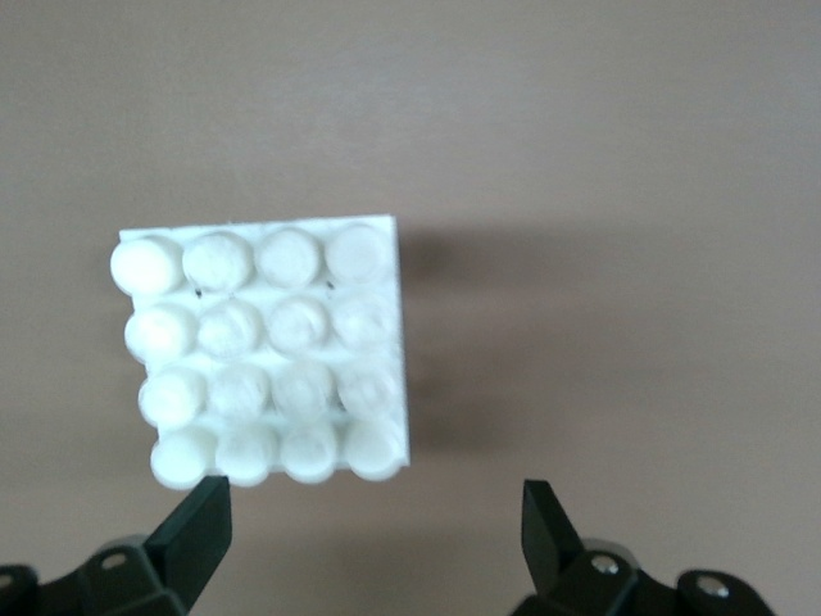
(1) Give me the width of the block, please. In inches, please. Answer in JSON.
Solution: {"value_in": 4.8}
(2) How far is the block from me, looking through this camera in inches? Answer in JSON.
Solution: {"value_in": 9.4}
